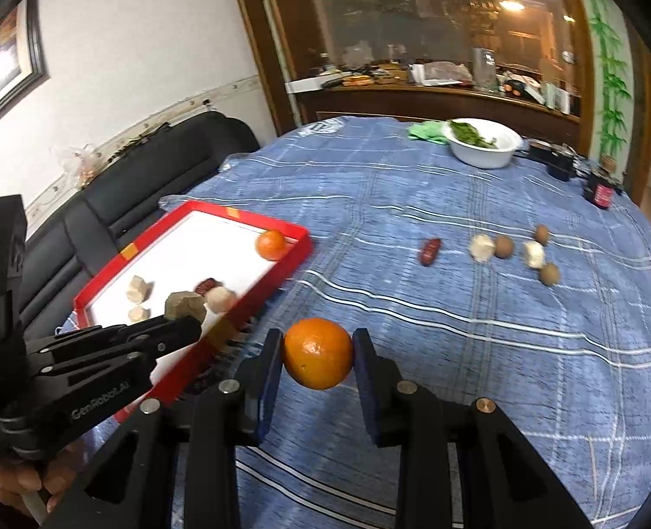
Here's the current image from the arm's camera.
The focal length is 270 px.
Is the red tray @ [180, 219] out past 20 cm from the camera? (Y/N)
Y.

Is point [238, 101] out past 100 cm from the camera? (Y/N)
Y.

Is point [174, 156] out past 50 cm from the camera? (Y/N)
Y.

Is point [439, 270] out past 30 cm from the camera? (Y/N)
N.

